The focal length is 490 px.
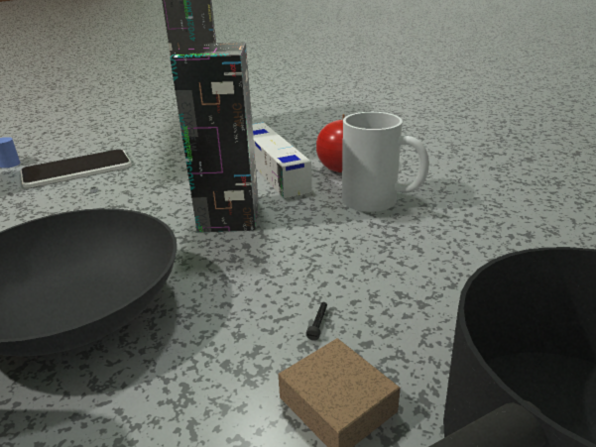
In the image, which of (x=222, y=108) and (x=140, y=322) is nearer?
(x=140, y=322)

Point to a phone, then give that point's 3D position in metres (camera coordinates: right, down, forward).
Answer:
(73, 167), at (-0.323, -0.080, 0.705)

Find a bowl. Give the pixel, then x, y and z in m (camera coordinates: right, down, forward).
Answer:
[71,279], at (-0.217, 0.053, 0.469)

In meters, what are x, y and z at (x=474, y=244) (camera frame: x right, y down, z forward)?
(0.185, 0.022, 0.509)

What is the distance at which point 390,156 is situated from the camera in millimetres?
549

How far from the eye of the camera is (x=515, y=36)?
1622mm

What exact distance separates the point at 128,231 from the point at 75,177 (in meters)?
0.257

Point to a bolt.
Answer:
[314, 329]

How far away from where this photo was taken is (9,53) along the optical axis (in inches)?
63.57

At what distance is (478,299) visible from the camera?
0.318m

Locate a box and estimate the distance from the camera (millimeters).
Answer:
(338, 395), 311 millimeters

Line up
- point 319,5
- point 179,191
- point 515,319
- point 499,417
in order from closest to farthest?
1. point 499,417
2. point 515,319
3. point 179,191
4. point 319,5

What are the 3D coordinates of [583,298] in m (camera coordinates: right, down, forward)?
(0.200, 0.053, 0.338)

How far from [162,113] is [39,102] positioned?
1.023ft

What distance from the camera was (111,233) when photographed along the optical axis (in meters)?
0.492

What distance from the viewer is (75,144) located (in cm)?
81.8

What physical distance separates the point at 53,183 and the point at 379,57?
986mm

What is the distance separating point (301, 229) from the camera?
54.7 centimetres

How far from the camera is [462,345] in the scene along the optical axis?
0.260 meters

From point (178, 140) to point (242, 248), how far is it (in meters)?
0.374

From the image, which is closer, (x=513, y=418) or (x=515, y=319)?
(x=513, y=418)
